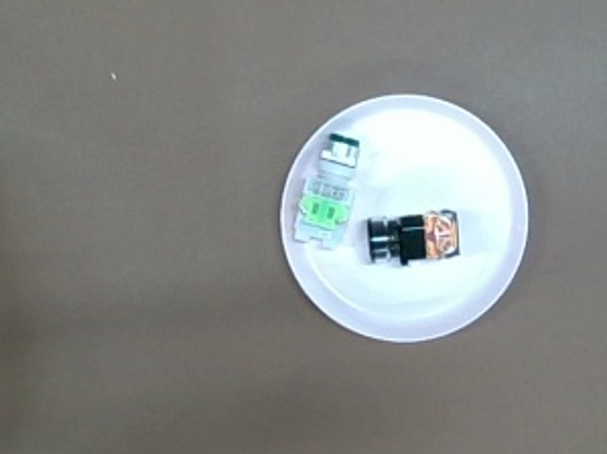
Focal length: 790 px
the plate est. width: 0.184 m
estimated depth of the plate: 0.593 m
